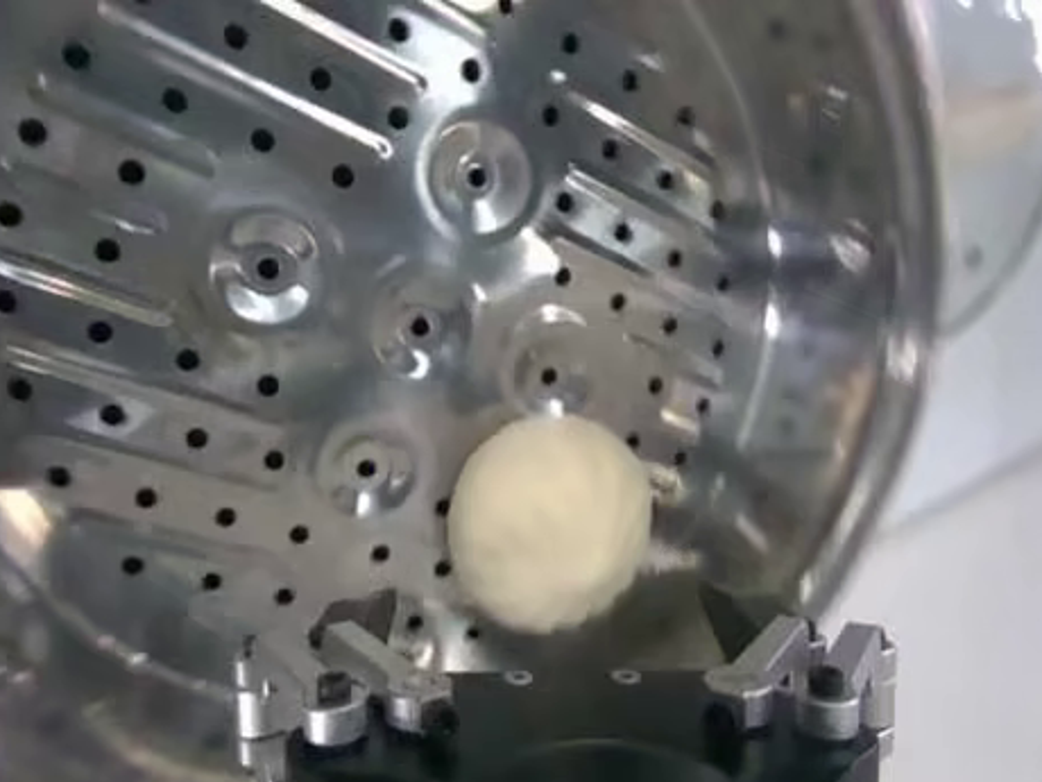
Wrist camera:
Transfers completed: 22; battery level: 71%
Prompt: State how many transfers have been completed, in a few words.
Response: 22 transfers

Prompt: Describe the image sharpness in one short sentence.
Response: The image is somewhat soft and blurry, with little fine detail.

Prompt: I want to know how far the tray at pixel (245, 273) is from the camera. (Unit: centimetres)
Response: 22.1 cm

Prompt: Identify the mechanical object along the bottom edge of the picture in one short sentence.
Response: It is a robot gripper with silver metal linkages and a dark body.

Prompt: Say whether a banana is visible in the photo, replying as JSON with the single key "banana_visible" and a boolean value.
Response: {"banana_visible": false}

